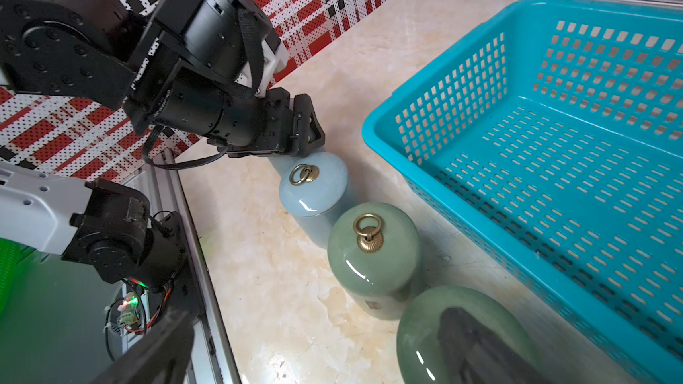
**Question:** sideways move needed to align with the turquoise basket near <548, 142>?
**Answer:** Measured left/right from the fingertips, the turquoise basket near <548, 142> sits 28.1 centimeters right.

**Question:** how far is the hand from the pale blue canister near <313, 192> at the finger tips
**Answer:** Distance from the claw tips to the pale blue canister near <313, 192> is estimated at 19.1 centimeters.

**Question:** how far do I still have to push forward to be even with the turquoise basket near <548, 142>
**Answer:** Looking down the gripper's axis, the fingertips are behind the turquoise basket near <548, 142> by 24.3 centimeters.

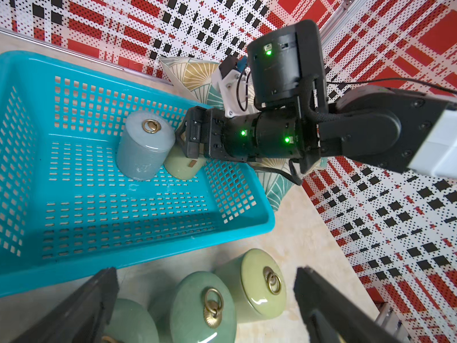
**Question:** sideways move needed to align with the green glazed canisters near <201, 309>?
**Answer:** Measured left/right from the fingertips, the green glazed canisters near <201, 309> sits 0.3 centimeters left.

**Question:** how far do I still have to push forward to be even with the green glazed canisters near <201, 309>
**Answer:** Looking down the gripper's axis, the fingertips are behind the green glazed canisters near <201, 309> by 5.2 centimeters.

